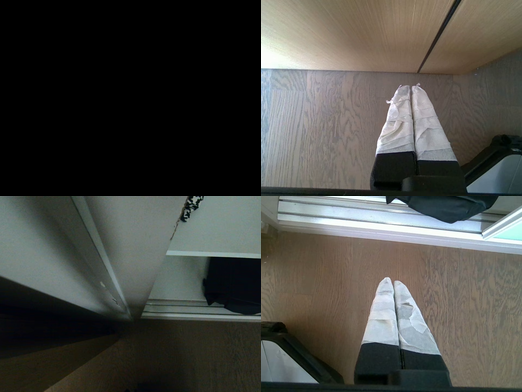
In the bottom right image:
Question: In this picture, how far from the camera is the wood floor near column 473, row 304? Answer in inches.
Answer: 25.2

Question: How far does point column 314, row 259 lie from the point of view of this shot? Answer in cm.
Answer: 58.8

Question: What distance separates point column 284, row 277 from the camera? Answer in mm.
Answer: 576

